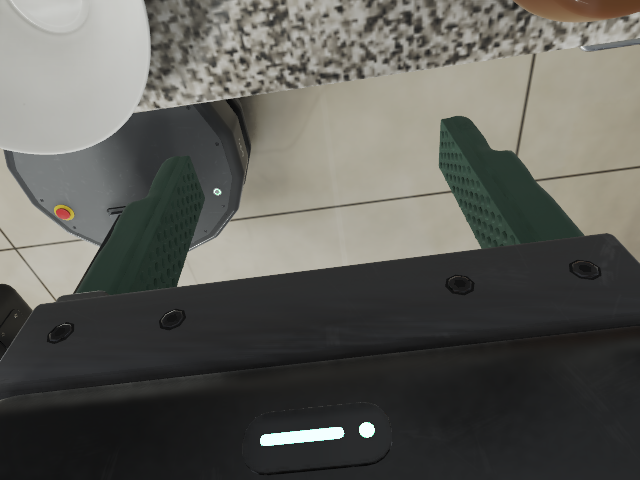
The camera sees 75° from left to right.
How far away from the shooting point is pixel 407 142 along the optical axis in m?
1.25

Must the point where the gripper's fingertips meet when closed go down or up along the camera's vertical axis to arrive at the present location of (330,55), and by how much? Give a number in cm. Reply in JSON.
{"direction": "up", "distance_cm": 12.3}

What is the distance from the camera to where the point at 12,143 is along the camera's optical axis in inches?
11.94

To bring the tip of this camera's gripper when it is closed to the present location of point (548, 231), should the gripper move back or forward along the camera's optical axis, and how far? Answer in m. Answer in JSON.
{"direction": "back", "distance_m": 0.064}

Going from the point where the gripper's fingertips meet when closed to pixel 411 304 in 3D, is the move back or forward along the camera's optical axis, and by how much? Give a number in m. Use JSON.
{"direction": "back", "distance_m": 0.091}

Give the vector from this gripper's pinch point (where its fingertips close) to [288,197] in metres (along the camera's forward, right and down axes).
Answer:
(1.202, -0.101, -0.107)

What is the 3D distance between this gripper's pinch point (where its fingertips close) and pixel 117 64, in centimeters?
22.1

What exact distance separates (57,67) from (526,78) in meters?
1.17

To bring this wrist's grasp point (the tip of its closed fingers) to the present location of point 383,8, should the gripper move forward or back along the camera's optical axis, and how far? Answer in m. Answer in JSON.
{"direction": "forward", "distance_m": 0.168}

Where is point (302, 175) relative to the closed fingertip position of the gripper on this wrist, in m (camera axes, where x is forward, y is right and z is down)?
(1.153, -0.053, -0.171)

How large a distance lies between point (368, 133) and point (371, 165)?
0.352 ft

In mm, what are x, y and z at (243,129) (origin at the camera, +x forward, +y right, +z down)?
(1099, -200, -289)

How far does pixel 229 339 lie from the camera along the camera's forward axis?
6.9 cm

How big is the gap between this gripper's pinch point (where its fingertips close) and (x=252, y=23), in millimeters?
229

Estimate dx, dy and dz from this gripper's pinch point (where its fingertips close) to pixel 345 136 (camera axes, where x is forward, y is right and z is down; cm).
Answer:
(107.5, 7.6, -27.4)

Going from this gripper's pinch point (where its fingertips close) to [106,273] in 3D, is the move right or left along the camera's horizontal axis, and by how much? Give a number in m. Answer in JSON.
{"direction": "left", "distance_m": 0.053}

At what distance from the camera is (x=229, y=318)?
7.3 centimetres

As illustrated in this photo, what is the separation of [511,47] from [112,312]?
0.38 m

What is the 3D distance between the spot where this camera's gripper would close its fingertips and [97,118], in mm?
222

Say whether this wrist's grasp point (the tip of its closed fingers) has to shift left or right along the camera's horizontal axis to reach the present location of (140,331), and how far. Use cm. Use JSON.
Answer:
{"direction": "left", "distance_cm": 3.0}
